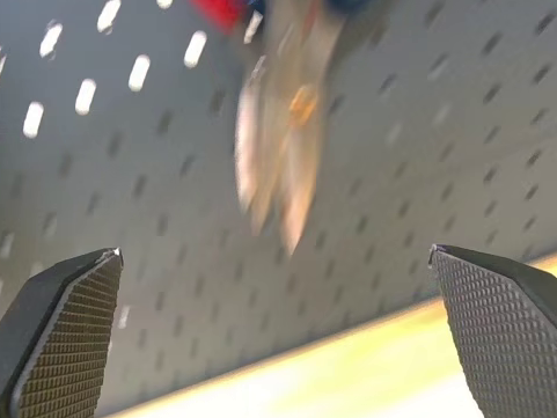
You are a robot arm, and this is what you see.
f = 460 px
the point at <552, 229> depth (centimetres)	28.3
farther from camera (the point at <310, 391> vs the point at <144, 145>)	point at <310, 391>
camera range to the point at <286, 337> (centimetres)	29.1
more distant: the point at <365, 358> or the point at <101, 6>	point at <365, 358>
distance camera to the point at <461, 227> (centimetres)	26.5
